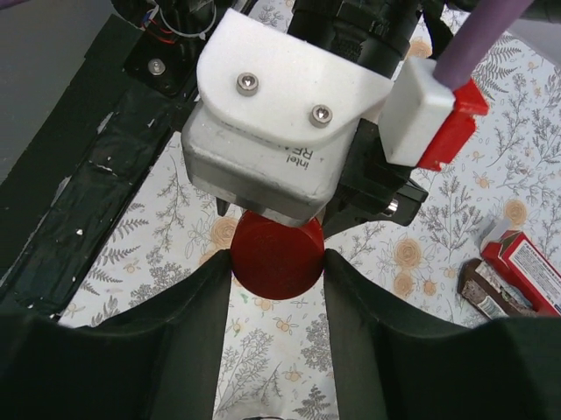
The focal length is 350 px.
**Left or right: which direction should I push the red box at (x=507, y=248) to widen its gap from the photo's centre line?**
right

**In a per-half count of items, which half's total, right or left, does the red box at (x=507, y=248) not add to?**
left

